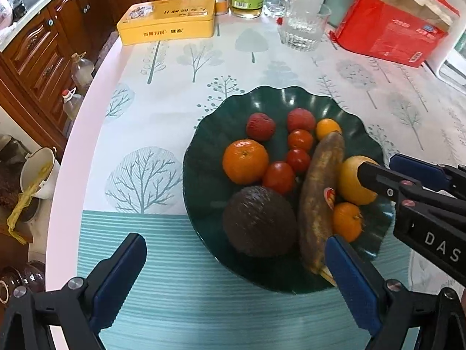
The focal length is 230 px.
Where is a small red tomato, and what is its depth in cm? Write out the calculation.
Pixel: (280, 178)
Edges: (266, 170), (294, 183)
Apparent span = sqrt((294 - 266)**2 + (183 - 170)**2) = 31 px
True span ~ 3.1 cm
Distance from the camera = focal length * true span / apparent span = 230 * 3.1 / 31 = 23.0 cm
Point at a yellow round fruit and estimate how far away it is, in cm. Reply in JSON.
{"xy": [325, 123], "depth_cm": 25.1}
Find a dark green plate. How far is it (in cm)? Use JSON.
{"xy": [208, 188], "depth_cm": 22.6}
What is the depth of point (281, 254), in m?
0.20
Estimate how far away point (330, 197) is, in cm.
20.3
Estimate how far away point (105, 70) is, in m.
0.33
